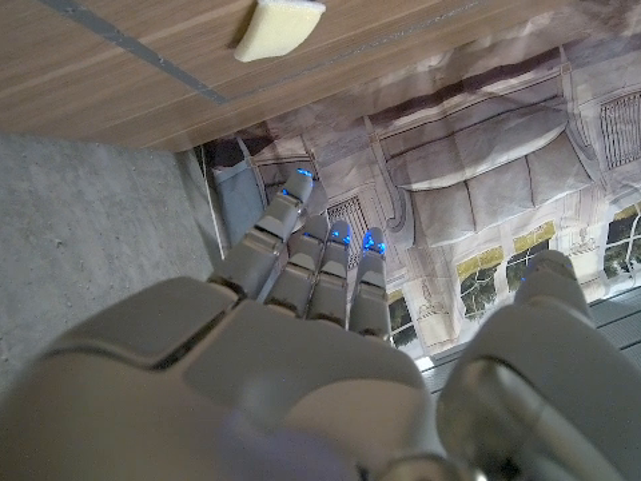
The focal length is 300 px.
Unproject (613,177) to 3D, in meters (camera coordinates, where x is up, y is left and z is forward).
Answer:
(0.181, -0.900, 0.822)

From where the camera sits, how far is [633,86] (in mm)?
776

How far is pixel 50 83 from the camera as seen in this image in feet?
1.159

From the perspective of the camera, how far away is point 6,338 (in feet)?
1.182

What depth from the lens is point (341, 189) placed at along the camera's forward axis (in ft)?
2.875

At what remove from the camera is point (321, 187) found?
0.868m

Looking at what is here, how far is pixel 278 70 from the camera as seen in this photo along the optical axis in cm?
52.0

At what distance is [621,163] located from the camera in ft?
2.709

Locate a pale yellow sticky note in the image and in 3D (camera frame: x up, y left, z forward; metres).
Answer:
(278,27), at (0.219, 0.044, 0.349)

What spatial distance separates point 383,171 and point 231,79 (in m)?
0.464

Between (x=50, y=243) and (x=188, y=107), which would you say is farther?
(x=188, y=107)

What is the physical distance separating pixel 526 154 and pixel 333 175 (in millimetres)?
543

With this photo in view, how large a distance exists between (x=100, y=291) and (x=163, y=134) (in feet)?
1.037

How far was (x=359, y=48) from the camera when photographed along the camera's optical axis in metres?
0.552

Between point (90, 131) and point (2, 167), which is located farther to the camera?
point (90, 131)

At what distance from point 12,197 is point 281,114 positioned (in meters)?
0.550

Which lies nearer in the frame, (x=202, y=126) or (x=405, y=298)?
(x=202, y=126)

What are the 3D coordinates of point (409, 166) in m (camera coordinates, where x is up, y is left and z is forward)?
(0.185, -0.243, 0.789)
